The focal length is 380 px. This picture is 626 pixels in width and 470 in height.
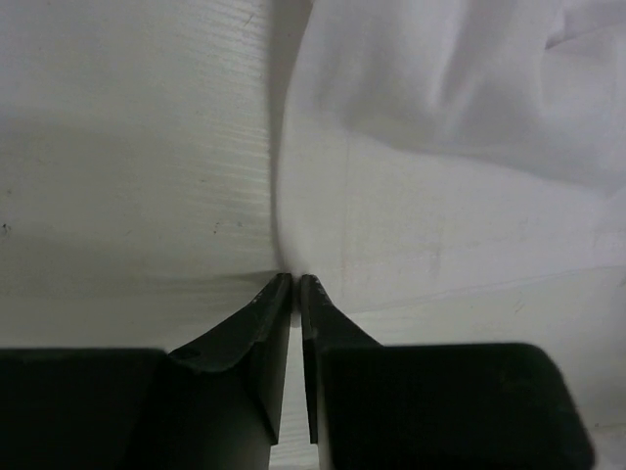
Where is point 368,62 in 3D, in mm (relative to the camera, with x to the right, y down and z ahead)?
(21, -60, 129)

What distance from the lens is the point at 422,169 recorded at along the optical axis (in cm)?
15.5

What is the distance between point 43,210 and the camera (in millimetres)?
118

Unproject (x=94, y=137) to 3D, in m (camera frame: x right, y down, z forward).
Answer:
(-0.065, -0.032, 0.116)

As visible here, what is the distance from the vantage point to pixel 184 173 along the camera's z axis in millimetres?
129

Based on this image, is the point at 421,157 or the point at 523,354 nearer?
the point at 523,354

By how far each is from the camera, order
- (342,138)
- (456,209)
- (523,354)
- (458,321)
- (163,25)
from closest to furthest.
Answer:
1. (523,354)
2. (163,25)
3. (342,138)
4. (456,209)
5. (458,321)

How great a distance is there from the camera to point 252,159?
13.5 centimetres

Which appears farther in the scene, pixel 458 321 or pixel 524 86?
pixel 458 321

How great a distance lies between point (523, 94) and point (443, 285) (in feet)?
0.290

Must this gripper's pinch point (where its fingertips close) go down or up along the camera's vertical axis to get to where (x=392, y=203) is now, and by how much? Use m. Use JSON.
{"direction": "up", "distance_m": 0.032}

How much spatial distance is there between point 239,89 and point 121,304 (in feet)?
0.279

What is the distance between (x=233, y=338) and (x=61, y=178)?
79 mm

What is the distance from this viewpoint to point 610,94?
162mm

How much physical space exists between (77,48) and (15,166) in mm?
39

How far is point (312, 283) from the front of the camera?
12.9 centimetres

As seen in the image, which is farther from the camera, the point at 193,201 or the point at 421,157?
the point at 421,157

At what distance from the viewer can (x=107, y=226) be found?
0.412 ft

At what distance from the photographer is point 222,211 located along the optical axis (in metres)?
0.137

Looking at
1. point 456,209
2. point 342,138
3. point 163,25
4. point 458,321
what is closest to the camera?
point 163,25

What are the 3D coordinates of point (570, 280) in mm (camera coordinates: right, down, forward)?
(153, 23, 218)

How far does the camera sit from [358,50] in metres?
0.127

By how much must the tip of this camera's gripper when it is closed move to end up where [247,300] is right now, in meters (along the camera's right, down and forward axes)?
(-0.018, 0.007, 0.002)

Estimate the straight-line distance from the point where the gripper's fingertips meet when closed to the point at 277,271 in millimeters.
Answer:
8

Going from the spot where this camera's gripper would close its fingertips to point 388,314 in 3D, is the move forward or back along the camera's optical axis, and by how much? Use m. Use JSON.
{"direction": "forward", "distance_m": 0.028}

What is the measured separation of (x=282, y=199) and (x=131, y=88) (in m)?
0.060

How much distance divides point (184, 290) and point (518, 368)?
0.414 ft
